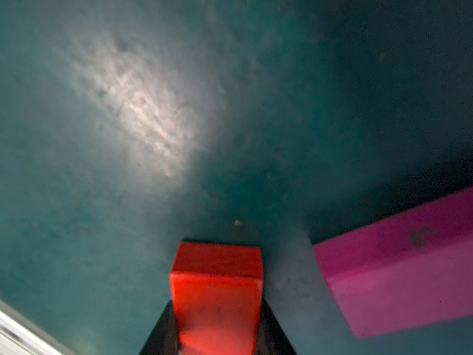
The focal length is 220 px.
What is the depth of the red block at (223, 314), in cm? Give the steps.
True size ≈ 3.0 cm
Opposite edges: (174, 311), (258, 317)
Size in the image = √((258 - 174)² + (317 - 311)²) = 84 px
Distance from the camera = focal length × true size / size in the image = 220 × 3.0 / 84 = 7.9 cm
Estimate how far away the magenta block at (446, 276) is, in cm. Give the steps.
True size ≈ 3.4 cm
Opposite edges: (421, 205), (461, 316)
Size in the image = √((461 - 421)² + (316 - 205)²) = 118 px
Distance from the camera = focal length × true size / size in the image = 220 × 3.4 / 118 = 6.3 cm
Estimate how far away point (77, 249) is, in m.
0.095
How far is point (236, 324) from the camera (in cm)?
8.1
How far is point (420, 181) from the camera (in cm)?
6.4
